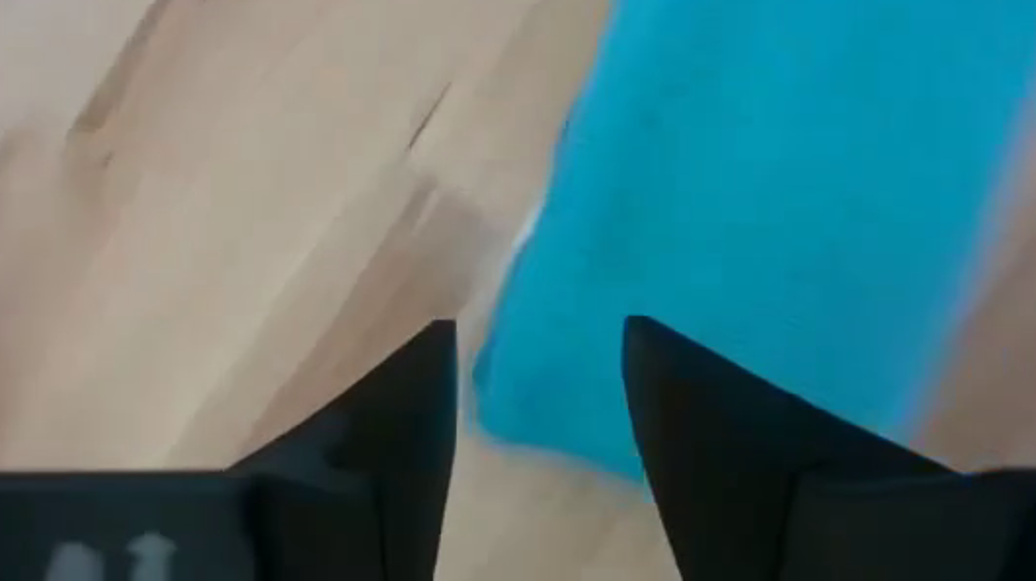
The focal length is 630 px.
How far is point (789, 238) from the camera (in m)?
0.154
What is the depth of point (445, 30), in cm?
17.3
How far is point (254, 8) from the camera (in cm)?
18.5
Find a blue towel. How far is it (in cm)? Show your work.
Location: (795, 121)
Edge pixels: (586, 85), (980, 223)
Span in pixels = sqrt((980 - 586)**2 + (223 - 85)**2) = 417 px
Actual span ~ 9.8 cm
Depth = focal length * actual span / span in pixels = 630 * 9.8 / 417 = 14.8 cm
